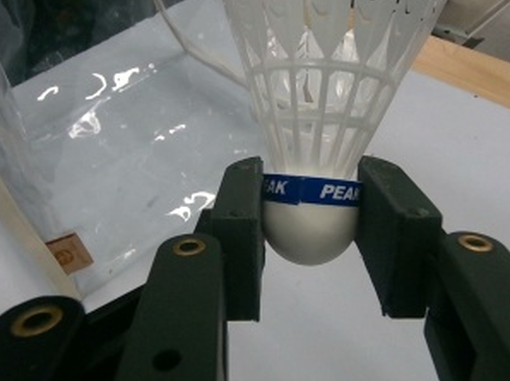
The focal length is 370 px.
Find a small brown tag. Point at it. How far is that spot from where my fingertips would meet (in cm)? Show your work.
Where the fingertips would meet: at (312, 224), depth ~ 11.2 cm
Small brown tag: at (69, 250), depth ~ 22.8 cm
Forward = object depth - fingertip depth = 22.8 - 11.2 = 11.6 cm
Right of the fingertips ~ -14.0 cm
Down from the fingertips ~ 2.4 cm
Straight-line distance = sqrt(forward**2 + right**2 + down**2) = sqrt(11.6**2 + (-14.0)**2 + 2.4**2) = 18.3 cm
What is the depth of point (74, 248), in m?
0.229
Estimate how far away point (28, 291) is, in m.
0.264
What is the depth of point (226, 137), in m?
0.339
